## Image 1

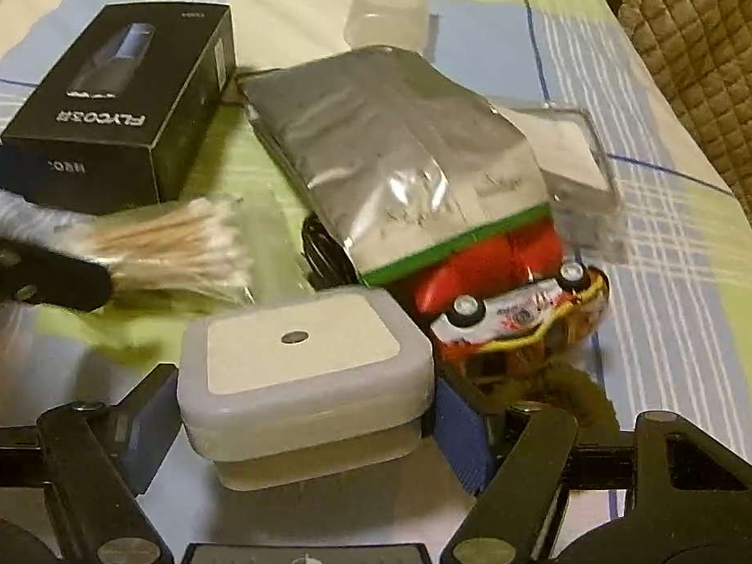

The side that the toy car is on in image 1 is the right.
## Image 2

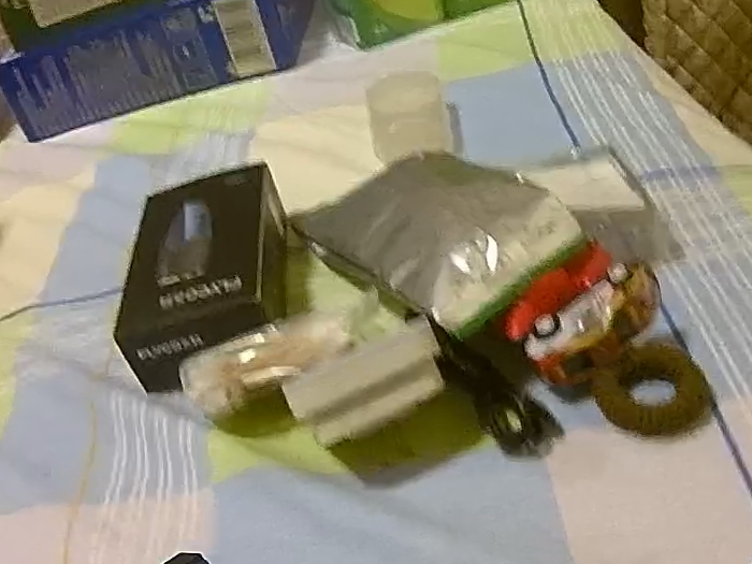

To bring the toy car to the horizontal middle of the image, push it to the left.
